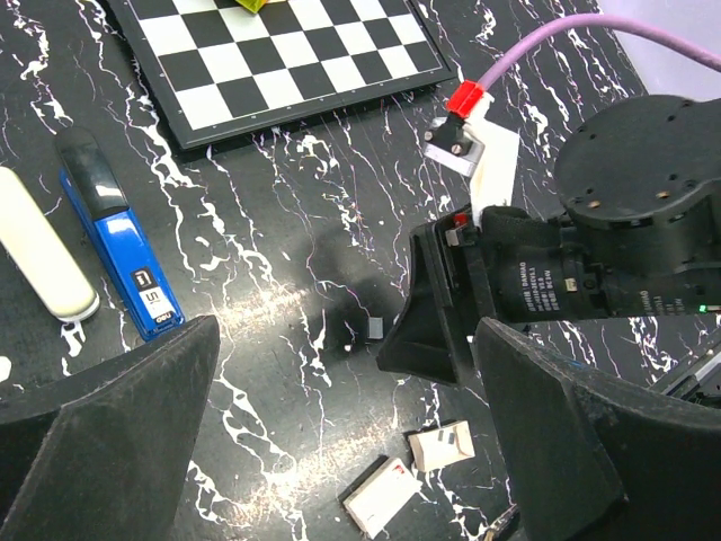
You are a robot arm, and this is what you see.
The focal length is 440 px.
Query: What's the camera depth reading for the blue stapler seen at (x=123, y=256)?
Result: Estimated at 293 millimetres.
Query: How far does point (x=263, y=125) lie from the point of view of this shot?
Result: Around 383 millimetres.
Query: What distance is point (x=641, y=259) from the camera at?
Result: Close to 184 millimetres.
Query: Nearer to camera: point (x=443, y=242), or point (x=62, y=185)?
Result: Going with point (x=443, y=242).
Query: Point (x=219, y=144) closer than 260 millimetres to the lens?
Result: No
Query: Tell which is farther away: point (x=630, y=353) or point (x=322, y=460).
Result: That would be point (x=630, y=353).
Query: From point (x=62, y=185), how far is point (x=263, y=125)?
Result: approx 163 millimetres
